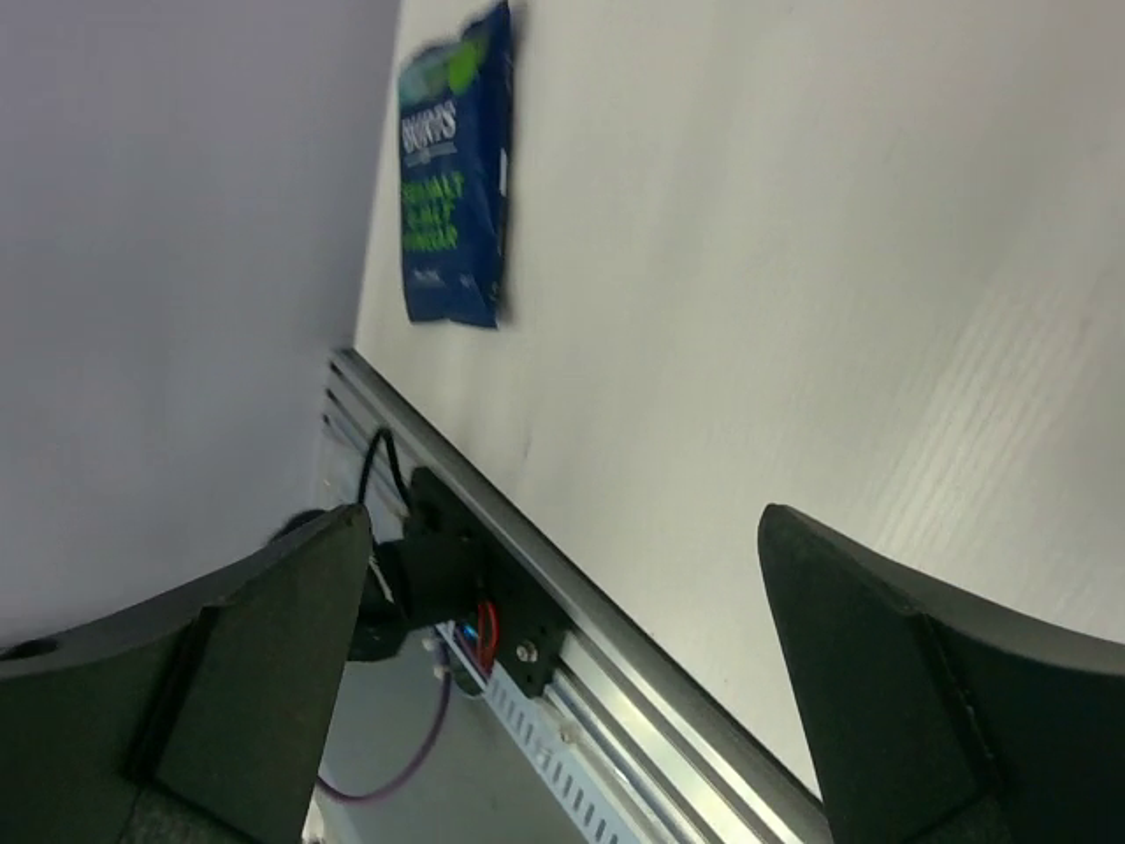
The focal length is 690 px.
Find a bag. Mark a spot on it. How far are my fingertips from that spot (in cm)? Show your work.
Where the fingertips would meet: pixel (561, 519), depth ~ 14.9 cm
Bag: pixel (454, 87), depth ~ 43.0 cm
Ahead = object depth - fingertip depth = 43.0 - 14.9 = 28.1 cm
Right of the fingertips ~ -7.1 cm
Down from the fingertips ~ -23.4 cm
Distance = sqrt(ahead**2 + right**2 + down**2) = sqrt(28.1**2 + (-7.1)**2 + (-23.4)**2) = 37.3 cm
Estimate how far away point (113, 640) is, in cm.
7.7
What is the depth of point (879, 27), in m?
0.252
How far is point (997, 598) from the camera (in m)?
0.233
